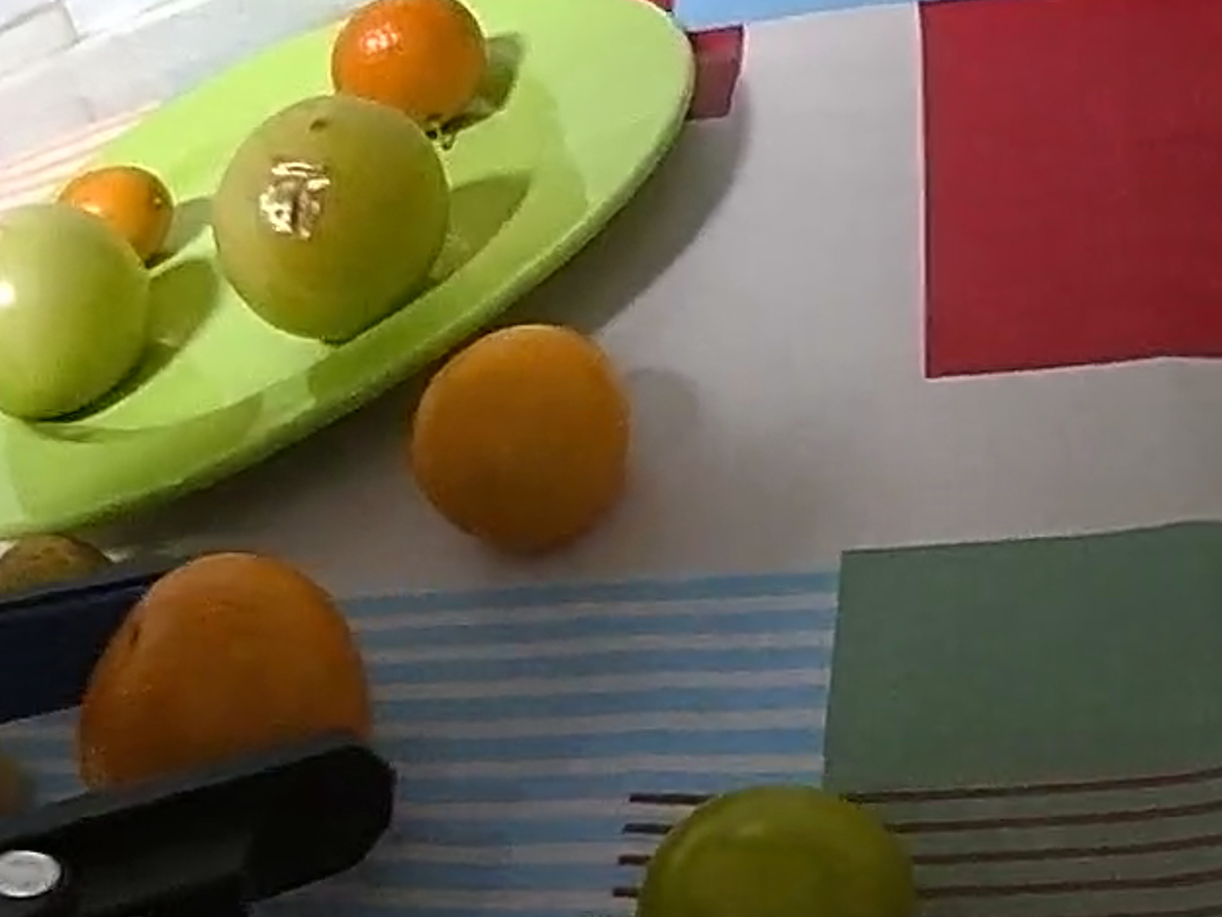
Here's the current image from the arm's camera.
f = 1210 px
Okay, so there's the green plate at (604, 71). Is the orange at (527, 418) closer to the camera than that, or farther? Closer
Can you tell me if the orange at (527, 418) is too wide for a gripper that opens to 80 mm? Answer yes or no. No
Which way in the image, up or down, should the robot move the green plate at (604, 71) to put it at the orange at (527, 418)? Down
